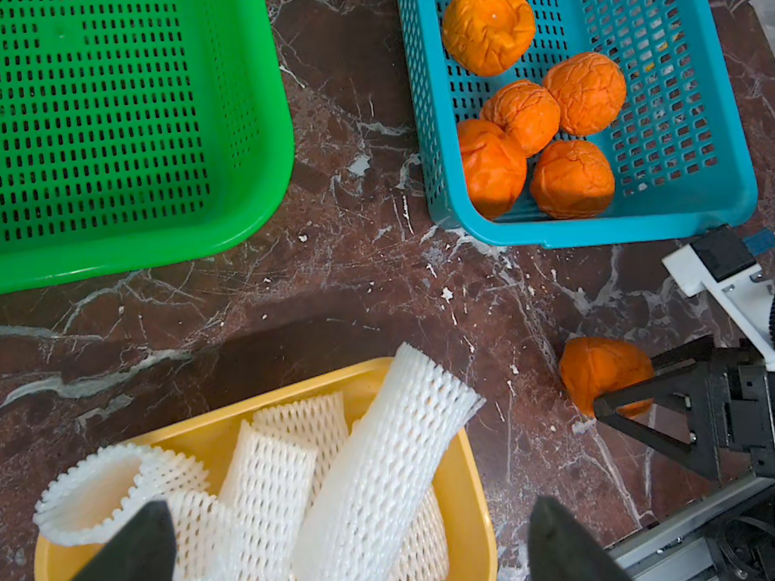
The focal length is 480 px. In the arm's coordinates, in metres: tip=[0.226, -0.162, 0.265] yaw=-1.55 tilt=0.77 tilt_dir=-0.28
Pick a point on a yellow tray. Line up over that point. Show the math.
Yellow tray: pixel (471, 568)
Spot straight below the gripper: (257, 437)
Offset right in the image ~ 0.136 m
Offset up in the image ~ -0.078 m
Image right, in the arm's axes = (cos(yaw), sin(yaw)) = (cos(-1.55), sin(-1.55)) = (0.021, -1.000)
Image up, in the arm's axes = (-sin(yaw), cos(yaw)) = (1.000, 0.021)
Move = offset right * image right + offset up * image up = 0.136 * (0.021, -1.000) + (-0.078) * (1.000, 0.021) = (-0.075, -0.138) m
New position = tip + move = (0.226, -0.162) + (-0.075, -0.138) = (0.151, -0.300) m
Length of the move = sqrt((-0.075)**2 + (-0.138)**2) = 0.157 m
Lined up to begin with (within 0.02 m)? 0.157 >= 0.02, so no
